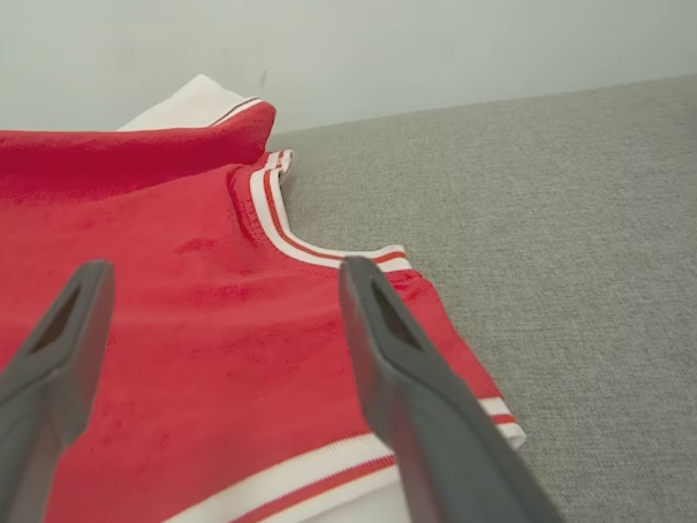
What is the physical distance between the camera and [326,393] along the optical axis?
203mm

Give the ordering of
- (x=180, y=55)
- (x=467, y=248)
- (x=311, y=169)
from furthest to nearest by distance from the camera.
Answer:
1. (x=180, y=55)
2. (x=311, y=169)
3. (x=467, y=248)

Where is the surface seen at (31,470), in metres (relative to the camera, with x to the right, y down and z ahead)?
(-0.041, 0.028, 0.068)

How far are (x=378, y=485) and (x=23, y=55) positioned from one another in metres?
0.602

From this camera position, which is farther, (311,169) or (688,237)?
(311,169)

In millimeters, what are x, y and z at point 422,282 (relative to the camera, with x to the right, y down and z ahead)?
(31, 9, 255)

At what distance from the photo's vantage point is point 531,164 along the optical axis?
336 mm

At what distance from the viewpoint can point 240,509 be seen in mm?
173

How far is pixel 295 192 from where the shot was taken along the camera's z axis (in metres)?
0.342

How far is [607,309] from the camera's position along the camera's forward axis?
0.238 meters

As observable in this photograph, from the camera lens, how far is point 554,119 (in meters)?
0.390

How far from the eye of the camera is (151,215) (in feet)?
0.992

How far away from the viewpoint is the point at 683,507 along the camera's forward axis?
0.175 meters

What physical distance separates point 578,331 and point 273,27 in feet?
1.455

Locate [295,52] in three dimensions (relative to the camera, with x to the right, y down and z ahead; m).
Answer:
(-0.054, -0.212, 0.565)

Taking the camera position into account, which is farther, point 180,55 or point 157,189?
point 180,55

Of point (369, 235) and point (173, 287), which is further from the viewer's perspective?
point (369, 235)

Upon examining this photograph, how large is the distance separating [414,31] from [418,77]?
4.5cm

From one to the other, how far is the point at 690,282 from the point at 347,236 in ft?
0.476

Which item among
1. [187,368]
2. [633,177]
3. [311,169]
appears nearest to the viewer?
[187,368]

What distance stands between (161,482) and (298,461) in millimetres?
46

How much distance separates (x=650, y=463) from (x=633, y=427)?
0.013 m

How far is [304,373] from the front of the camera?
0.211 m
